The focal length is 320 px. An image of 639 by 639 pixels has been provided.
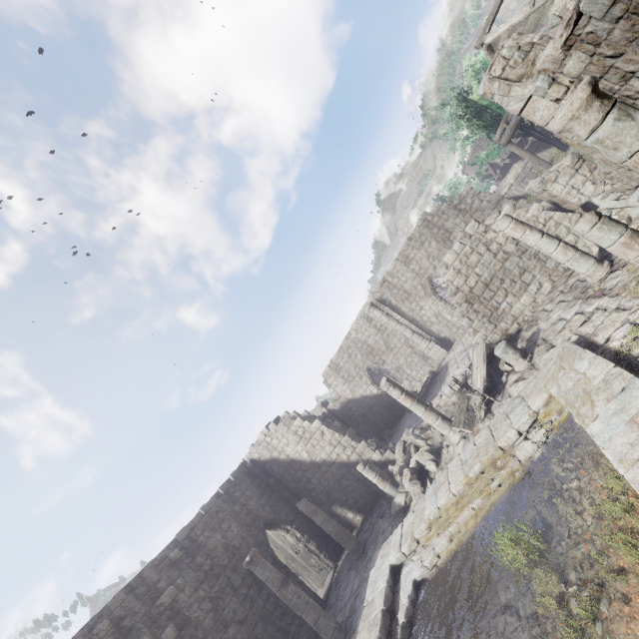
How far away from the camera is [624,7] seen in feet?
16.5

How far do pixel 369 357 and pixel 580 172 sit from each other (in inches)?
664

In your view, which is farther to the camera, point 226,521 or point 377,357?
point 377,357

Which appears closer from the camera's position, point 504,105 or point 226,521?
point 504,105

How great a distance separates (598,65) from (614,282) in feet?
17.7

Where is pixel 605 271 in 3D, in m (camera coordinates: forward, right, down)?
(9.36, 8.38, -1.42)

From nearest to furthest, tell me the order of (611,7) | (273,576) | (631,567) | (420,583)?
(631,567) → (611,7) → (420,583) → (273,576)

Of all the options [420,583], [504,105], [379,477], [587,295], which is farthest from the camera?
[379,477]

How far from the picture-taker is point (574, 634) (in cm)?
445

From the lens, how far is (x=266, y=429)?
1761 centimetres

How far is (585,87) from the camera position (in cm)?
367

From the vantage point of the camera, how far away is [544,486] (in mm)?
6758

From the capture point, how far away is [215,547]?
1366 centimetres

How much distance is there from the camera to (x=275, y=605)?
12.9 m

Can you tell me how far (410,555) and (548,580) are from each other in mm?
5288

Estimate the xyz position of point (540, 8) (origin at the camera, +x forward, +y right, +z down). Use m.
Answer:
(13.59, 9.40, -13.23)

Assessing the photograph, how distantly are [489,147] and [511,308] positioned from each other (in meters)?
24.3

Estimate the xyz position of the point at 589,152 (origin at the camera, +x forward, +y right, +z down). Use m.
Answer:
(8.75, 7.40, -4.58)

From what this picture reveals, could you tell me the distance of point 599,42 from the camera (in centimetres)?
575

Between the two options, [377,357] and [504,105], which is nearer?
[504,105]

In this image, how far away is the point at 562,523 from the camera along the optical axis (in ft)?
18.9

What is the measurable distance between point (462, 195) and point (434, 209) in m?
1.89

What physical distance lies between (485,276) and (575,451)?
8.18 m
